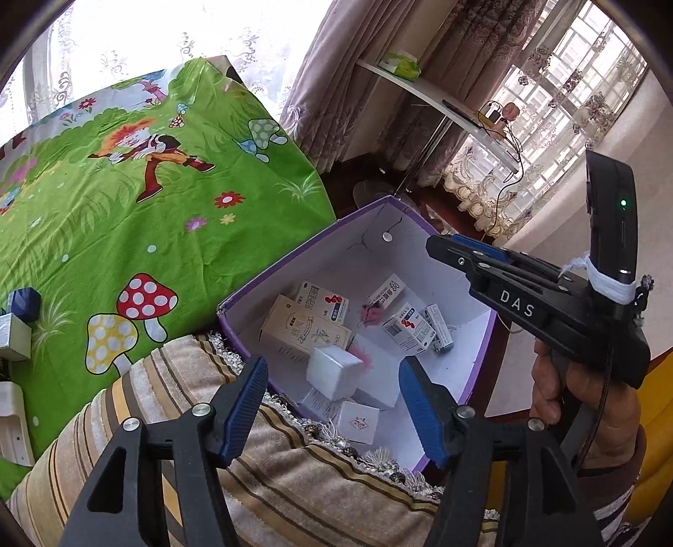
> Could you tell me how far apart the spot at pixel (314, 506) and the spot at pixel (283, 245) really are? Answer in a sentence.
The distance is about 237 millimetres.
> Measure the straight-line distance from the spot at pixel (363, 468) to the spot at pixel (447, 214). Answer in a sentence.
That's roughly 1752 millimetres.
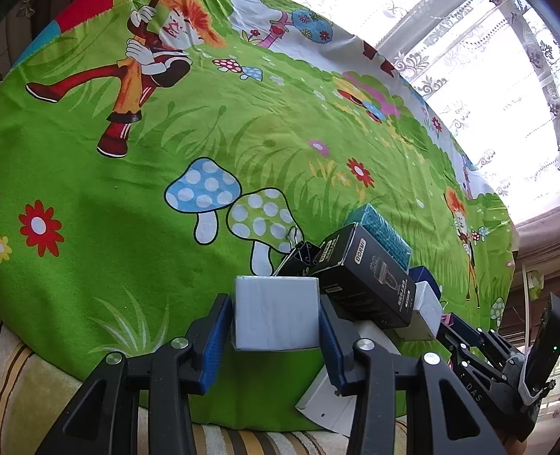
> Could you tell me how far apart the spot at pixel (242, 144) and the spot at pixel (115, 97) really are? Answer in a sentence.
The distance is about 123 millimetres.
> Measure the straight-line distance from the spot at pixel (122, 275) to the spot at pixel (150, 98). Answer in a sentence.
That's roughly 152 millimetres.
